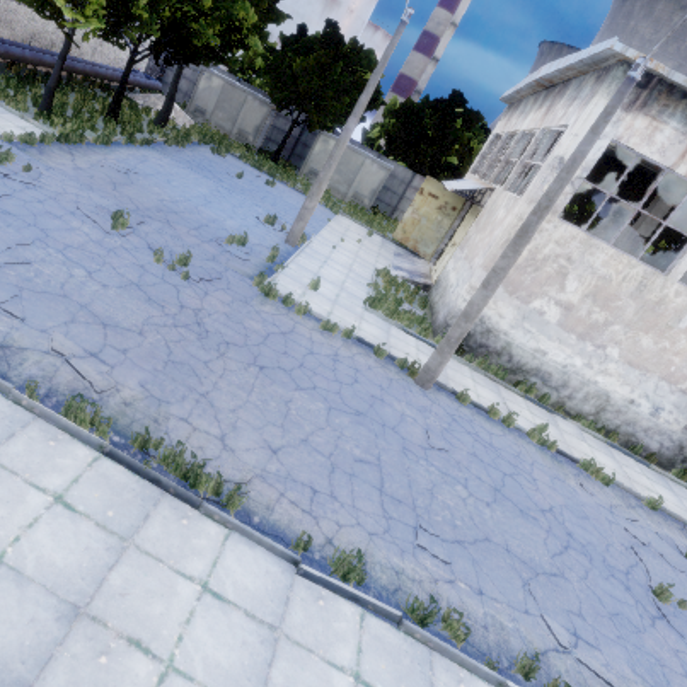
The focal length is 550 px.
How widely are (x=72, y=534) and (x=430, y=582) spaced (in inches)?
207

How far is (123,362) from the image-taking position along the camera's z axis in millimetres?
9027

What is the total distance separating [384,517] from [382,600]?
1.73 metres

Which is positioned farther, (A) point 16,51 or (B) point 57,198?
(A) point 16,51

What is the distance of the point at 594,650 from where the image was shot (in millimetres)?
9413

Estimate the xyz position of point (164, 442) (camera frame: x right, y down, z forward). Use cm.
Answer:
(-269, 145, 796)

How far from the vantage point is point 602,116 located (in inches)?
494

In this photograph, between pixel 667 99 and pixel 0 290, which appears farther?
pixel 667 99

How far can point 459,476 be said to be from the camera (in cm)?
1196

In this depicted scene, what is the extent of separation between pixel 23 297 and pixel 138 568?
220 inches

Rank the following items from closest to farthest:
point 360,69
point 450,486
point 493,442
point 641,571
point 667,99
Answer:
point 450,486, point 641,571, point 493,442, point 667,99, point 360,69

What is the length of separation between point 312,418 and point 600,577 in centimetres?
632

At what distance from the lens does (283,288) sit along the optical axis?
53.3 feet

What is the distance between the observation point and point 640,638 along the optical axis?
10.4 m

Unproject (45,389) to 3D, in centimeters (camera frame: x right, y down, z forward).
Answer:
(-434, 66, 749)

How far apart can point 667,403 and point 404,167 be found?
83.7 ft

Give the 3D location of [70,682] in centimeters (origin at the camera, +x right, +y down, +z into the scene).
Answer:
(-244, 299, 478)

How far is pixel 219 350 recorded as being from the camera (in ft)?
36.4

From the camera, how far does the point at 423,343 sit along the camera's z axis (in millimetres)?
18626

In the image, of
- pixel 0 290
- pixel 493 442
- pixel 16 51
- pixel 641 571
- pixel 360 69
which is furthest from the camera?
pixel 360 69

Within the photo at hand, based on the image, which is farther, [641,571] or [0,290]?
[641,571]

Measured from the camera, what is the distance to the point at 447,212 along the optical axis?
29.8 metres

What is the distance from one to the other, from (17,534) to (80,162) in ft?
47.8
